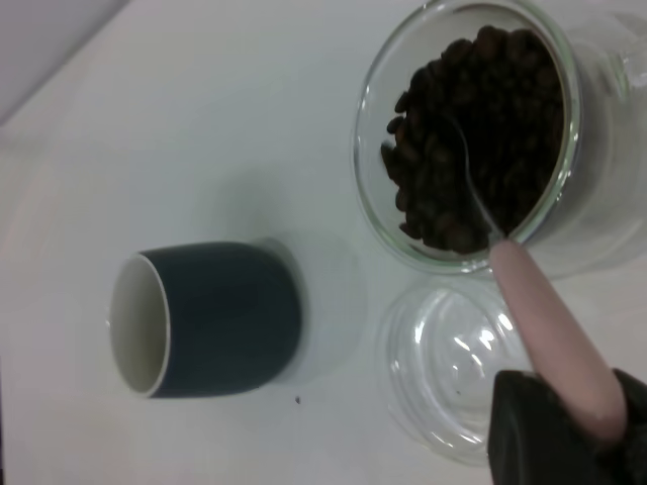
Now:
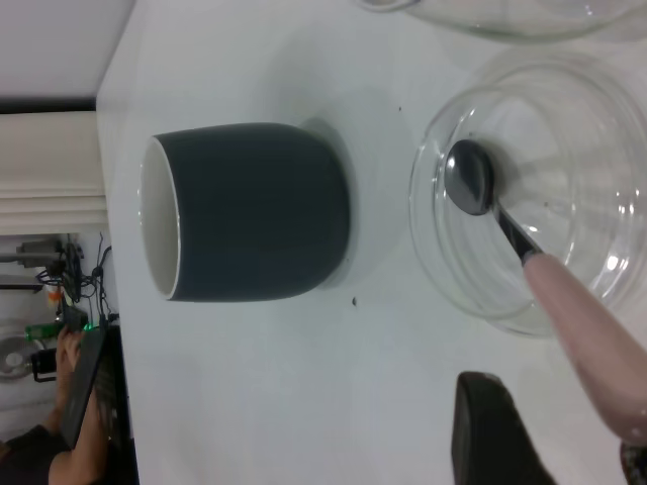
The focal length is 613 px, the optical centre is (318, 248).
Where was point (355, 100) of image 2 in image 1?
[313, 237]
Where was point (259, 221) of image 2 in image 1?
[233, 337]
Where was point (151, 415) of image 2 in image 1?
[32, 474]
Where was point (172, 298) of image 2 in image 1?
[150, 396]
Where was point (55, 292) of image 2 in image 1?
out of view
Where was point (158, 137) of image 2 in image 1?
[145, 254]
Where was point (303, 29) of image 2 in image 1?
[266, 164]
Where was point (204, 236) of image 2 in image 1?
[189, 351]
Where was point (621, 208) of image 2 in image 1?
hidden
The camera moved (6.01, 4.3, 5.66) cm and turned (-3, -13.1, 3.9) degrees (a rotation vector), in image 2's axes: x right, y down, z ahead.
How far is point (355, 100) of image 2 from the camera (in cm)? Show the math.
Match in image 1: (313, 237)
Lens distortion: small
Corrected for the turn = (313, 237) rotated by (3, 13.1, -3.9) degrees = (454, 200)
Disparity in y = 200 - 100 = 100 px
Pixels from centre = 200 - 248 = -48 px
Depth = (focal length · move down - pixels from centre · move ahead) / disparity = (613 · 4.3 - (-48) · 5.66) / 100 = (2635.9 - (-271.68)) / 100 = 2907.58 / 100 = 29.1 cm
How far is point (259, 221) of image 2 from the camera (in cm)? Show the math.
Match in image 1: (233, 337)
Lens distortion: small
Corrected for the turn = (233, 337) rotated by (3, 13.1, -3.9) degrees = (379, 305)
Disparity in x = 379 - 259 = 120 px
Pixels from centre = 379 - 318 = 61 px
Depth = (focal length · move right - pixels from centre · move ahead) / disparity = (613 · 6.01 - 61 · 5.66) / 120 = (3684.13 - 345.26) / 120 = 3338.87 / 120 = 27.8 cm
